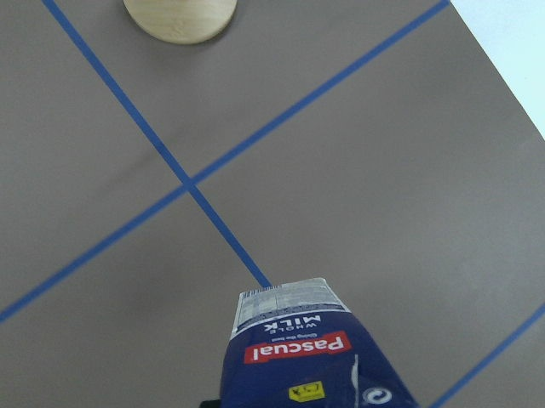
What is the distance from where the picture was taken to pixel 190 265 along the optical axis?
0.44 metres

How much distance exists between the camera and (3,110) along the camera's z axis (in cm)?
41.6

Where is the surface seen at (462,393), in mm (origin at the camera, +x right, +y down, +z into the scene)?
(233, 231, 485)

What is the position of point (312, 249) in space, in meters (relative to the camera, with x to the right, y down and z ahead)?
(0.047, 0.050, 0.461)

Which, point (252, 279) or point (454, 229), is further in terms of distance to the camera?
point (454, 229)

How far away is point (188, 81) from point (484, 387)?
1.684 ft

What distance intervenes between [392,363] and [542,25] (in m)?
0.47

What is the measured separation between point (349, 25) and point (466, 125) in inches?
7.47

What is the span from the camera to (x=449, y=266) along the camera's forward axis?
485 mm

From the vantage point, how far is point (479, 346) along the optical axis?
0.49 metres

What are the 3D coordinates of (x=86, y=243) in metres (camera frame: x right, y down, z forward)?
(-0.200, 0.040, 0.426)

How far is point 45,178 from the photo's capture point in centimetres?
42.1

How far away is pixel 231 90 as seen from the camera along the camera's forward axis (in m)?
0.45

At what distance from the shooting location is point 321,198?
0.46 metres

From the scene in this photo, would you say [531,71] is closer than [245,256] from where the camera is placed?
No

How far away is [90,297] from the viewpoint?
0.42m

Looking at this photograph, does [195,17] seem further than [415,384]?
No

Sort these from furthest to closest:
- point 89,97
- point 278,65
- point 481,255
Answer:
1. point 481,255
2. point 278,65
3. point 89,97

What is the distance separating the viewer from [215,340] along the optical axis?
443 millimetres

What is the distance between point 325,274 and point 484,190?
22.8 cm

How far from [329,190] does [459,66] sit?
0.23 metres

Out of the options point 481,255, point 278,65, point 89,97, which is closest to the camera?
point 89,97

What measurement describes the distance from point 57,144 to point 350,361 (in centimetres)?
39.0
